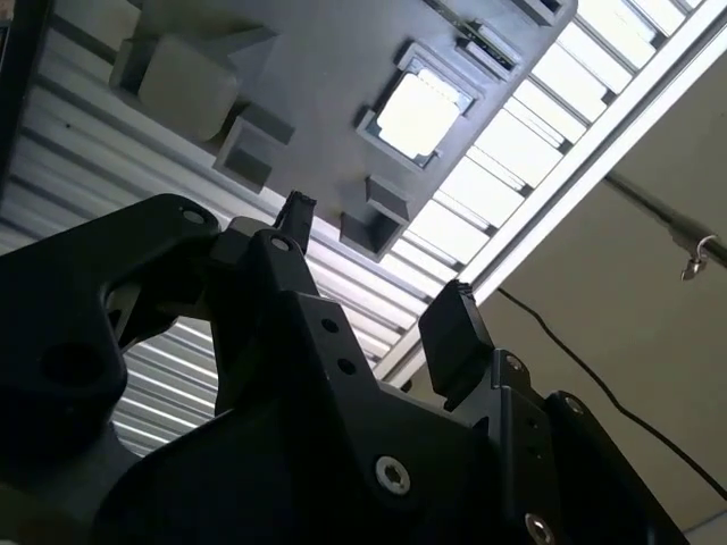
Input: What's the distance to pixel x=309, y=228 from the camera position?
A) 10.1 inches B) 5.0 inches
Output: B) 5.0 inches
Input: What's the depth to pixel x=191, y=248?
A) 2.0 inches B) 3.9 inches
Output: B) 3.9 inches
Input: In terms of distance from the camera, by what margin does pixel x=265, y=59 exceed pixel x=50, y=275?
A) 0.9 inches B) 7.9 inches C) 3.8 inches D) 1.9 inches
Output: B) 7.9 inches
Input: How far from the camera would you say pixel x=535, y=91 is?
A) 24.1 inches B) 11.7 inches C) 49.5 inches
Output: B) 11.7 inches
